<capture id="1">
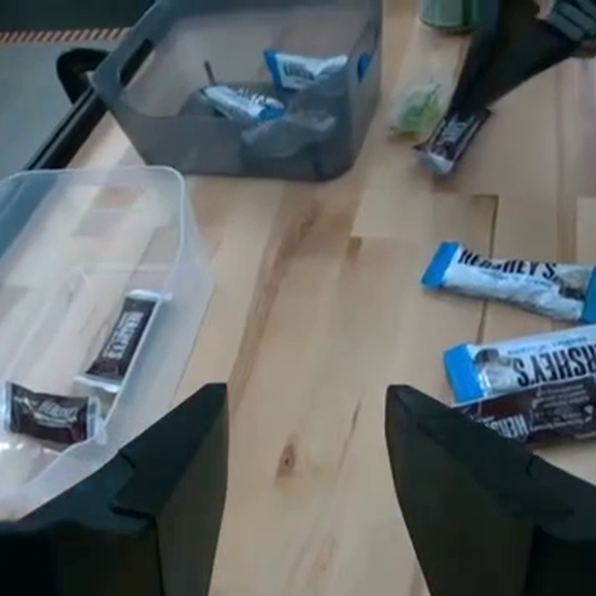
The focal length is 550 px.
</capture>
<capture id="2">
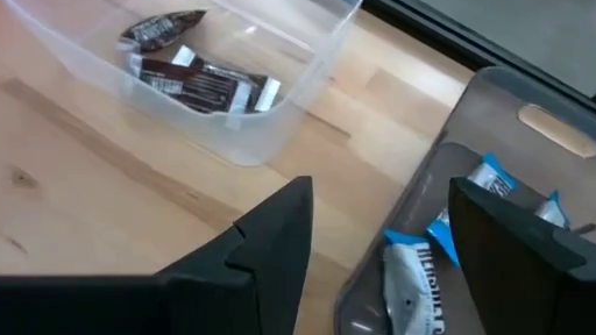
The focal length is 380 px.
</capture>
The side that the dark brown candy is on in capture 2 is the left.
